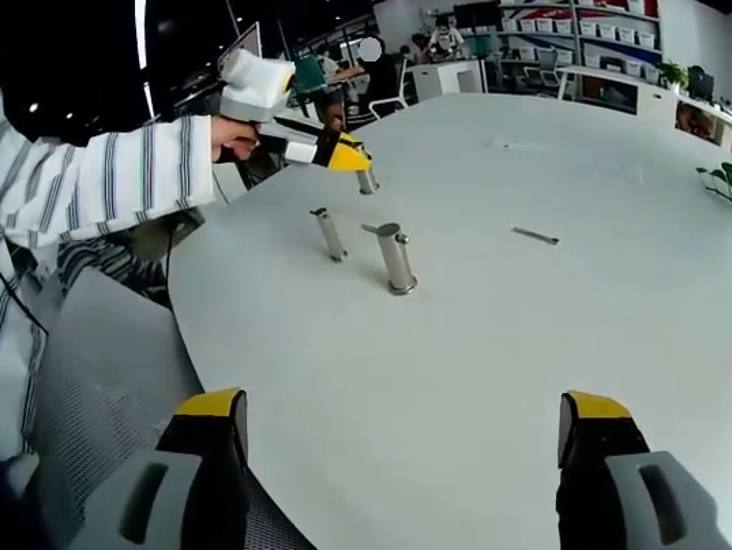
From the camera's point of view, how much farther is the spot at <541, 193> than the spot at <611, 403> in millimetres? Reply in plain English. -> Close to 253 millimeters.
Given the spot at <622, 202> and the spot at <484, 452>, return the one closer to the camera. Reply in plain English. -> The spot at <484, 452> is nearer.
Answer this for the image: the spot at <405, 112> closer to the camera than the spot at <518, 433>? True or false? -> false
Depth reading at the spot at <488, 219> in millimetres? Reply in plain English. -> Roughly 311 millimeters from the viewpoint.
Please estimate how far the spot at <405, 112> lies from the spot at <488, 219>. (Unit: millimetres) Reply in plain English. -> About 710 millimeters, straight-line.
